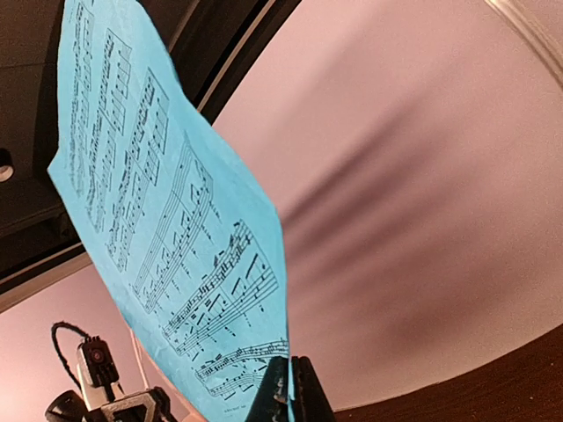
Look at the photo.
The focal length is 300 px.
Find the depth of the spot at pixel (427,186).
Approximately 21.7 in.
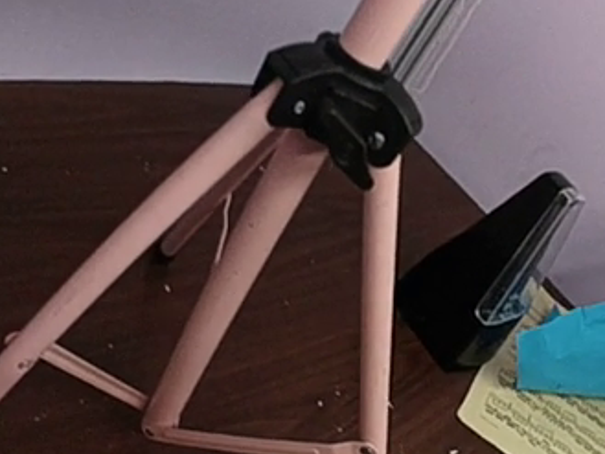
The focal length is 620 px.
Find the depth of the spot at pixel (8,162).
Approximately 19.9 in.
